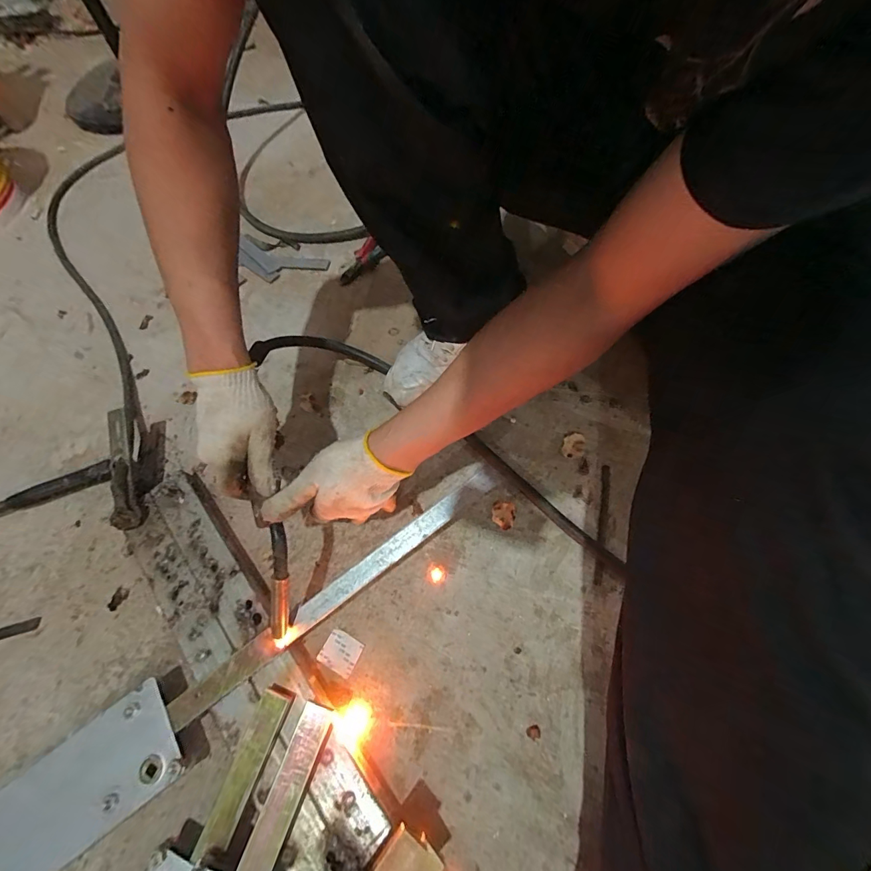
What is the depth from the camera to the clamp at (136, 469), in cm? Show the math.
Opposite edges: (122, 409), (125, 531)
Real size across the view ≈ 17.2 cm
Size in pixels = √((125 − 122)² + (531 − 409)²) = 122 px
Focal length ≈ 410 px
Depth = focal length × real size ÷ size in pixels = 410 × 17.2 ÷ 122 = 57.8 cm
